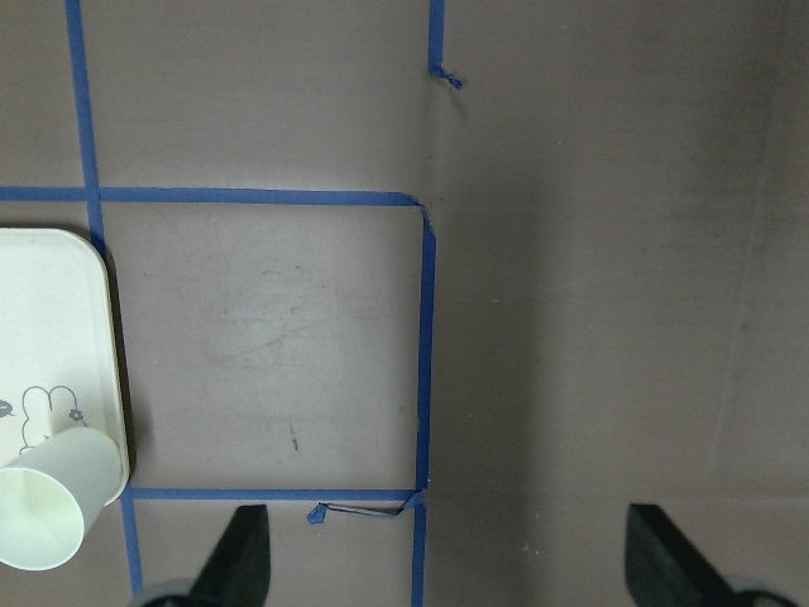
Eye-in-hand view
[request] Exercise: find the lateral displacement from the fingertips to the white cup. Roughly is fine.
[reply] That's 28 centimetres left.
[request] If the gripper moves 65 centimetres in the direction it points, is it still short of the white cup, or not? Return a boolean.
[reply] false
